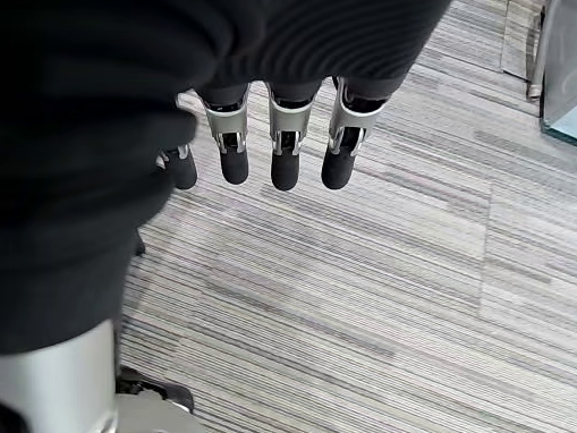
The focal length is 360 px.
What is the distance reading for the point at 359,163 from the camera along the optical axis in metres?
0.725

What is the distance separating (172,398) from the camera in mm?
469

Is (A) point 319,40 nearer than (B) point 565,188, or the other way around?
(A) point 319,40

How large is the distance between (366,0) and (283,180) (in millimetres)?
132

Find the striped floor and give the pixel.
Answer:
(390, 320)

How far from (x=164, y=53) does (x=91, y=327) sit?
50 millimetres

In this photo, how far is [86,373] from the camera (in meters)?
0.065

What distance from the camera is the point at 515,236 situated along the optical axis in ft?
2.319

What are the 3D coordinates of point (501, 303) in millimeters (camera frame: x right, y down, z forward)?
(365, 151, 640)

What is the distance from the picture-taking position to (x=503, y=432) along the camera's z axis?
545mm

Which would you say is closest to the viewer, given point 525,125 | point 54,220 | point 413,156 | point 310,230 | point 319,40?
point 54,220

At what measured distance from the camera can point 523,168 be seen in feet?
2.575

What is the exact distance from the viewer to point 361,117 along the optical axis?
5.20 inches

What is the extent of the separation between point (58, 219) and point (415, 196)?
2.352 feet

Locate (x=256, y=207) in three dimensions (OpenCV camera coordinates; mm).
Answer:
(-58, -15, 645)

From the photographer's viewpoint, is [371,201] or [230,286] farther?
[371,201]

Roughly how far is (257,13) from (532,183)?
34.04 inches

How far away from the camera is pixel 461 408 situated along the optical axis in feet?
1.806
